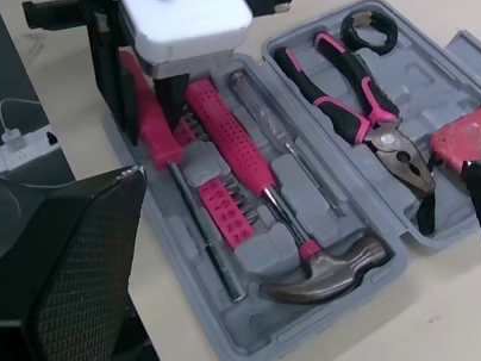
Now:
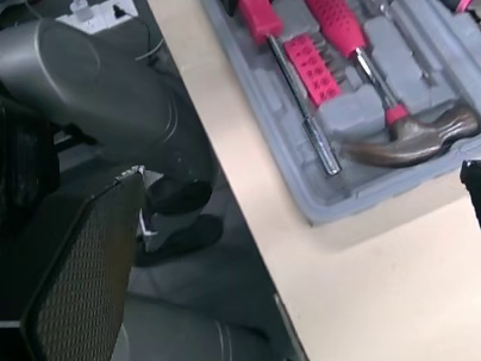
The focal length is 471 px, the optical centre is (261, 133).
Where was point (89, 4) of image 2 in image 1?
[22, 133]
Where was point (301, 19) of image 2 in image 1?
[213, 164]
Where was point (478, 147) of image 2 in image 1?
[387, 275]
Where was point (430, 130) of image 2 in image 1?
[342, 263]
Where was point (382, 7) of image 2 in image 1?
[288, 145]
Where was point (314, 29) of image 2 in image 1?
[225, 171]
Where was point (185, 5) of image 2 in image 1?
[100, 155]
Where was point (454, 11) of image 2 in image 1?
[352, 143]
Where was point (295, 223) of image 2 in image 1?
out of view
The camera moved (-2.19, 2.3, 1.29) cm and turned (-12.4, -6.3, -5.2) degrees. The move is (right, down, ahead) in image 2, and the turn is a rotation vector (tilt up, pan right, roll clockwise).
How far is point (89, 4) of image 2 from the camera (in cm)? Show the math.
Same point in image 1: (22, 133)
Lens distortion: small
With the camera's turn undone = (22, 133) rotated by (12.4, 6.3, 5.2) degrees = (84, 13)
Shift in y = 13 − 4 = 9 px, too small to triangulate
Estimated depth ≈ 118.1 cm
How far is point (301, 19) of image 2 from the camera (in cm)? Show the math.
Same point in image 1: (213, 164)
Lens distortion: small
With the camera's turn undone = (213, 164) rotated by (12.4, 6.3, 5.2) degrees = (267, 59)
Shift in y = 59 − 19 = 40 px
Pixels from centre = 59 − 133 = -74 px
Depth = (focal length × move down − pixels from centre × move ahead) ÷ shift = (471 × 2.3 − (-74) × 1.29) ÷ 40 = (1083.3 − (-95.46)) ÷ 40 = 1178.76 ÷ 40 = 29.5 cm
